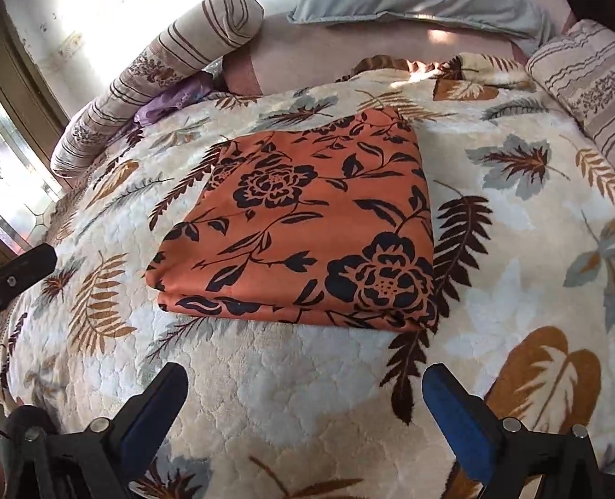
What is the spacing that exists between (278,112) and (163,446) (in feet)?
1.811

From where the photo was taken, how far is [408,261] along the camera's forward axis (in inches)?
7.46

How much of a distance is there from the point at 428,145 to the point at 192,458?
437 millimetres

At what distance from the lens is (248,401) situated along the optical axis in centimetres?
18.4

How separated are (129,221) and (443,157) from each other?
1.559ft

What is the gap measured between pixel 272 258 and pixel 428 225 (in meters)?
0.126

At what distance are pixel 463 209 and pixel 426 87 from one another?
13.52 inches

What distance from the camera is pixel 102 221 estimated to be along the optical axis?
43.3 cm

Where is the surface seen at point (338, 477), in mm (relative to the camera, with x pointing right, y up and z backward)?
(21, -149, -141)

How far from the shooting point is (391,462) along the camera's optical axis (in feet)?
0.457

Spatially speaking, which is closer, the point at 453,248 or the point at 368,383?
the point at 368,383

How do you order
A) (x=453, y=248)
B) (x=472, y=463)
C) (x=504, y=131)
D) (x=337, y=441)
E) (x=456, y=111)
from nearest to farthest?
(x=472, y=463), (x=337, y=441), (x=453, y=248), (x=504, y=131), (x=456, y=111)

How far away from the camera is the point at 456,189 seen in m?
0.280

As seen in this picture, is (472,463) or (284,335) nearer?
(472,463)

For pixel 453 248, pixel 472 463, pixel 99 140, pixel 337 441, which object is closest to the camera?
pixel 472 463

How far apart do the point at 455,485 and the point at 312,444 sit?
10.6 cm

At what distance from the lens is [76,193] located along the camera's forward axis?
58.0 centimetres

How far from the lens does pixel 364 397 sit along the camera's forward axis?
0.171 metres

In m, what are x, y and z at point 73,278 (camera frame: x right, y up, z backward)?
(-0.384, -0.035, -0.347)

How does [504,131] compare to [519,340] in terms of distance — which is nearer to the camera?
[519,340]

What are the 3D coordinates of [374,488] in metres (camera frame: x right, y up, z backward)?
(0.046, -0.154, -0.132)

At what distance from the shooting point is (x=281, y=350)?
20.6cm

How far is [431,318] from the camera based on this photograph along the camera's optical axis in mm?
193
